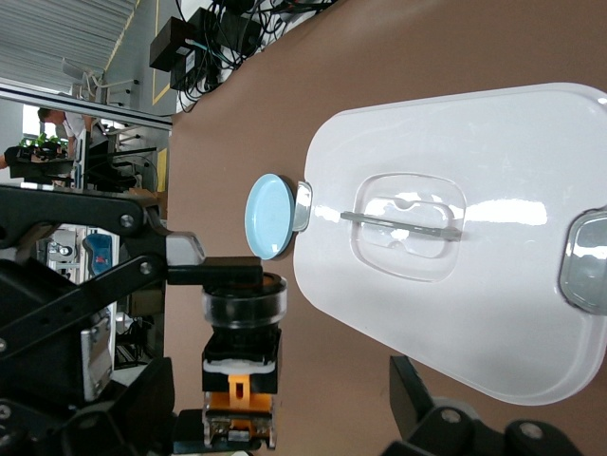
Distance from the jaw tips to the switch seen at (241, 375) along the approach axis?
3.4 centimetres
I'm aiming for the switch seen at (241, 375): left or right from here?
left
